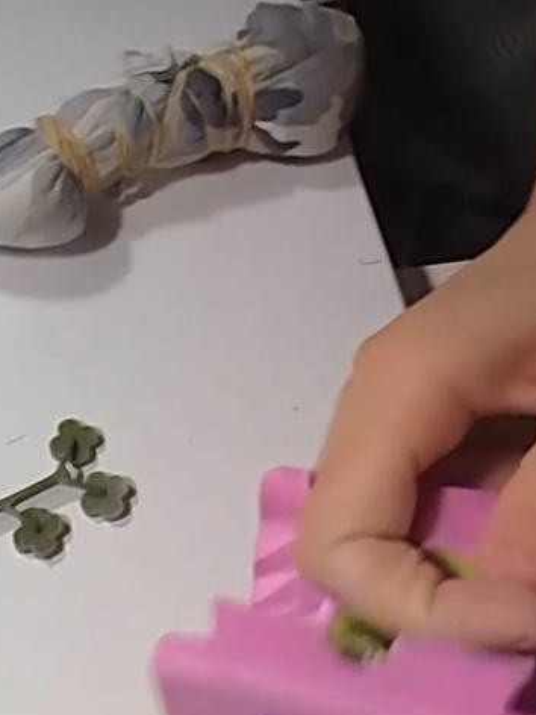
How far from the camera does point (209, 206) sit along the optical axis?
0.303 meters

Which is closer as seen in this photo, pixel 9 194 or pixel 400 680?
pixel 400 680

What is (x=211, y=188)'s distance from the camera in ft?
1.009

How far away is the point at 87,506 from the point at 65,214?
89 millimetres

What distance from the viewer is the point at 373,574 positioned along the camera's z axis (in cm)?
15.8

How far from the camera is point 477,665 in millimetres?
123

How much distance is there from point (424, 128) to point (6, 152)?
97.1 cm

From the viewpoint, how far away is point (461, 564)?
17.3 centimetres

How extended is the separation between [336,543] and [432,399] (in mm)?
32

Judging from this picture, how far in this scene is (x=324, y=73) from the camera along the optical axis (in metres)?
0.283

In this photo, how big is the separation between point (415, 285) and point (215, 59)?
12.2cm

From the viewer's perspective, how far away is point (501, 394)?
170mm

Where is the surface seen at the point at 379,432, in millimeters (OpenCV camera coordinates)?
(20, 13, 165)

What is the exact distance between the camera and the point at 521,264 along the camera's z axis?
181 mm

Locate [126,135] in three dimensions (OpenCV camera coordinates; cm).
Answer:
(-4.5, -7.0, 27.0)

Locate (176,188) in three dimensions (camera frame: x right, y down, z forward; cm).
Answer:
(-3.3, -6.0, 30.5)

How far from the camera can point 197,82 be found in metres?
0.274

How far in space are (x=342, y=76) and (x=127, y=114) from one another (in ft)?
0.238

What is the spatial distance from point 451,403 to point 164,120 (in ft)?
0.492
